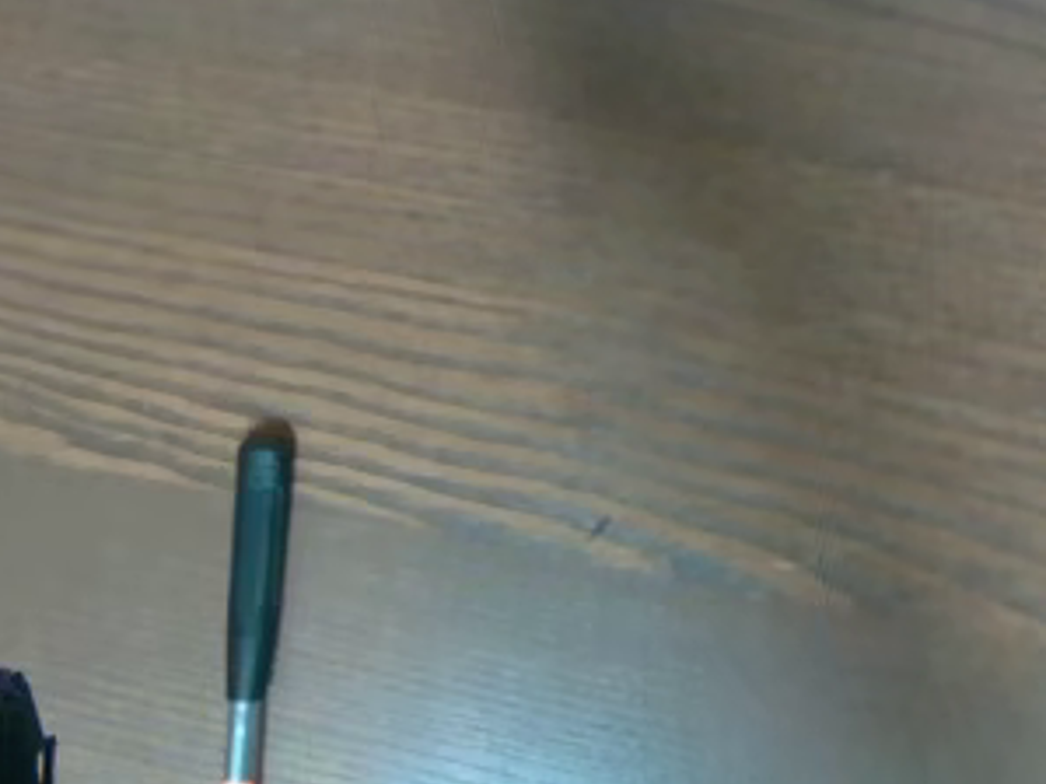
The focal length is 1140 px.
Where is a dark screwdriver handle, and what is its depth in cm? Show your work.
Location: (267, 446)
Endpoints: (251, 699), (267, 423)
Size in pixels = √((267 - 251)² + (699 - 423)²) = 276 px
Physical size ≈ 8.8 cm
Distance from the camera = focal length × physical size / size in pixels = 1140 × 8.8 / 276 = 36.3 cm
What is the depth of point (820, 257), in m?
0.38
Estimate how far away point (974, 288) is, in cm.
38.0
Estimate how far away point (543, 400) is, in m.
0.38
